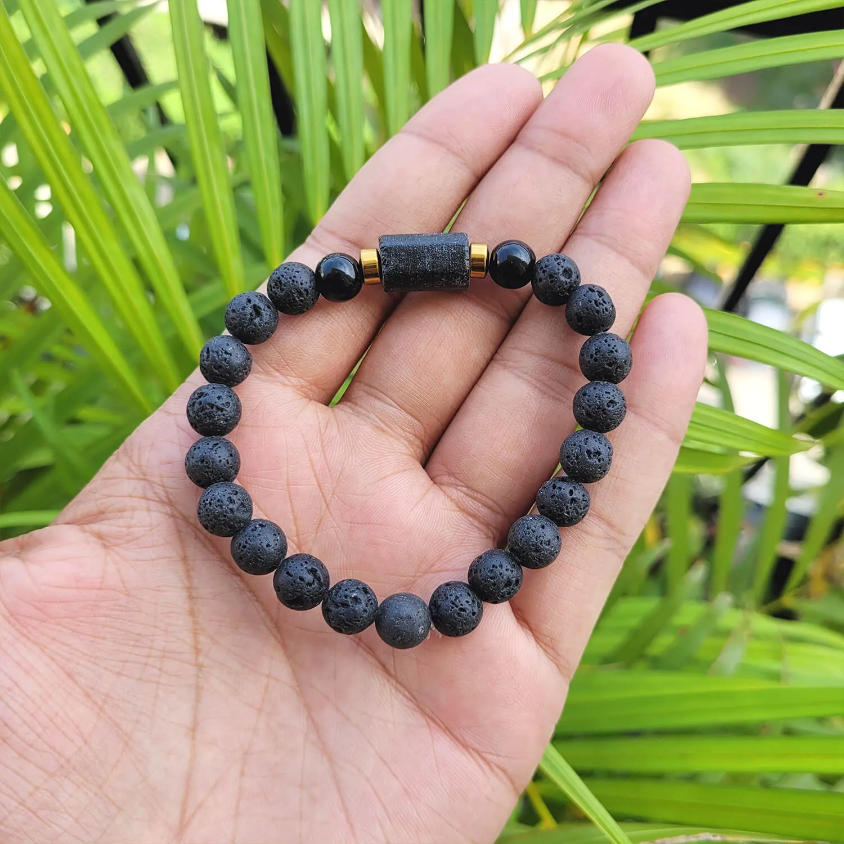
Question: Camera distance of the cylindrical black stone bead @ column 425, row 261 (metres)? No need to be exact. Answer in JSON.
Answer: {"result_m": 0.17}

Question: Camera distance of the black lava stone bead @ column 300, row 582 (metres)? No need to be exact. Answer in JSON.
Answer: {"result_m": 0.16}

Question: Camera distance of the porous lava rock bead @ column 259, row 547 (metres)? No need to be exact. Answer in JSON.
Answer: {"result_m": 0.16}

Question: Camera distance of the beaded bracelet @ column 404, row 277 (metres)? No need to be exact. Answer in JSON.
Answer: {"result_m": 0.18}

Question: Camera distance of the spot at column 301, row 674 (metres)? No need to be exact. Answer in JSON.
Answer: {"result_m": 0.16}

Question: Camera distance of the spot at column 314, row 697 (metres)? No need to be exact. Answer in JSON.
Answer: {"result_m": 0.16}

